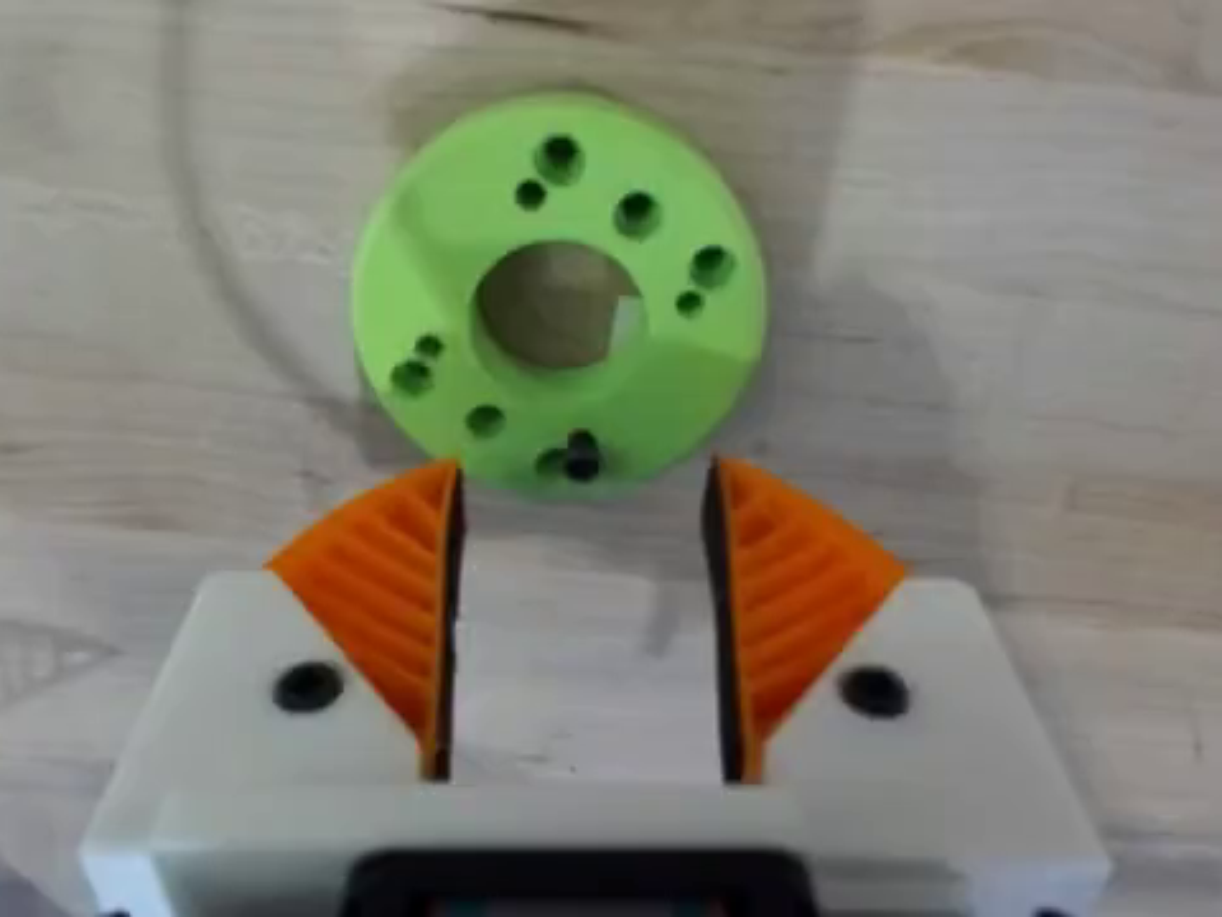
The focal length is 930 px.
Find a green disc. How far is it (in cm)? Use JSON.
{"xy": [553, 169], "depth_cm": 18.8}
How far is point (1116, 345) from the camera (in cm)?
22.3
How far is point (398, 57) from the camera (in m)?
0.19
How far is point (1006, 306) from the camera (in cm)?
21.8
